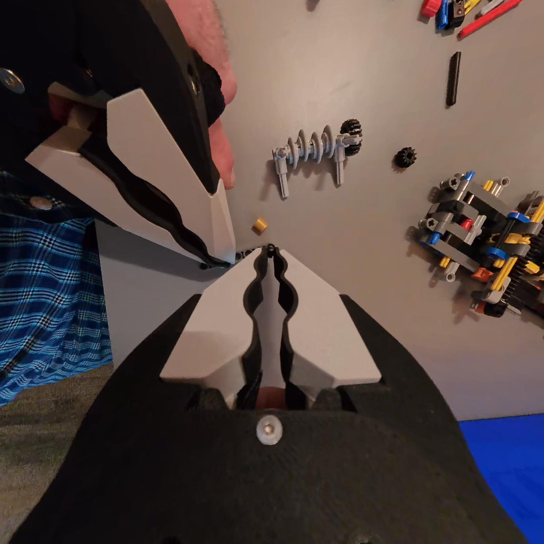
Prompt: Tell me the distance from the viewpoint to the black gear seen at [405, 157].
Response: Approximately 15.9 centimeters.

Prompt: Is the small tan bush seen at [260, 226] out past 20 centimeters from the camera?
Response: No.

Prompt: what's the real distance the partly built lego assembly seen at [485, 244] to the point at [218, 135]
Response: Approximately 20.4 centimeters.

